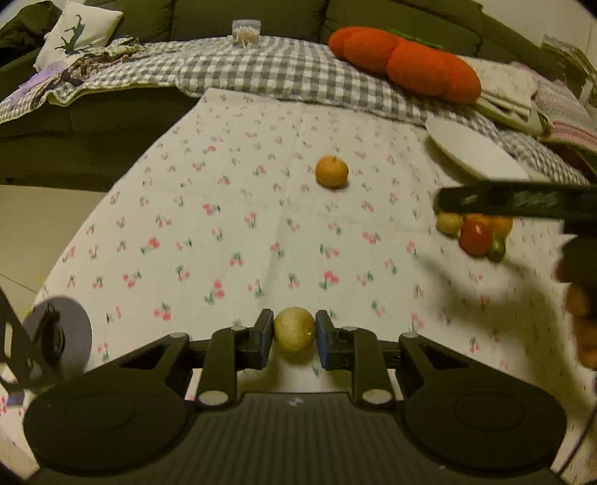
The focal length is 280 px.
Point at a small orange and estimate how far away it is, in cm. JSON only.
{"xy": [330, 169], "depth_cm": 28.2}
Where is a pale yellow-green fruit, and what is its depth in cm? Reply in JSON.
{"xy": [293, 324], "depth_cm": 14.0}
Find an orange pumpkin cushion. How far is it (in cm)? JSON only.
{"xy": [369, 47], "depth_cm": 41.2}
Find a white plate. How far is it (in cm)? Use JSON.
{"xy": [467, 147], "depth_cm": 41.9}
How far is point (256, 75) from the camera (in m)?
0.431
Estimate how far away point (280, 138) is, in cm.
35.5
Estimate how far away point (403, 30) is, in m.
0.692
